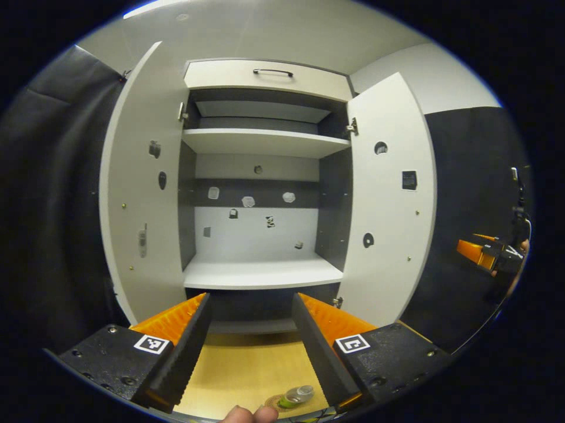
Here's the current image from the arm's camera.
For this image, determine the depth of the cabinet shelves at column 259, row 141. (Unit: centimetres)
Around 52.6 centimetres

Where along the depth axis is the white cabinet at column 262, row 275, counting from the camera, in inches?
Around 21.0 inches

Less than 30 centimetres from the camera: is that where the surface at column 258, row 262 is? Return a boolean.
False

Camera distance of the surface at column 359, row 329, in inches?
Around 3.2 inches

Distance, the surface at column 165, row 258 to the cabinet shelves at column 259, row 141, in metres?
Around 0.443 metres

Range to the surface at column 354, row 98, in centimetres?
Around 43.9 centimetres

